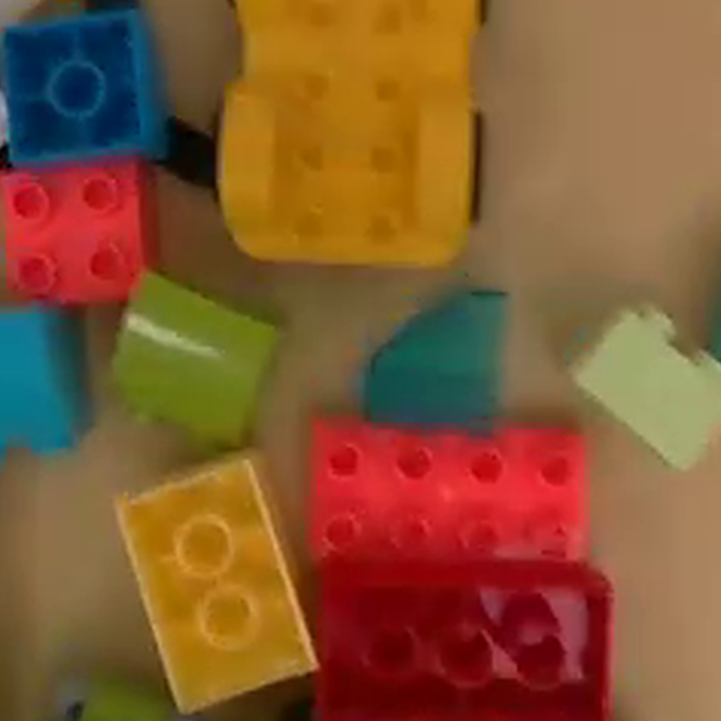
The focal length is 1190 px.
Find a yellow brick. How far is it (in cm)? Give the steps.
Pixel: (214, 576)
Endpoints: (182, 475), (250, 692)
Apparent size = sqrt((250 - 182)^2 + (692 - 475)^2) = 227 px
Actual size: about 5.0 cm
Depth = focal length * actual size / apparent size = 1190 * 5.0 / 227 = 26.2 cm
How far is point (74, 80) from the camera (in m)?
0.277
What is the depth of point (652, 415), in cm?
26.2
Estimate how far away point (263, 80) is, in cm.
27.4
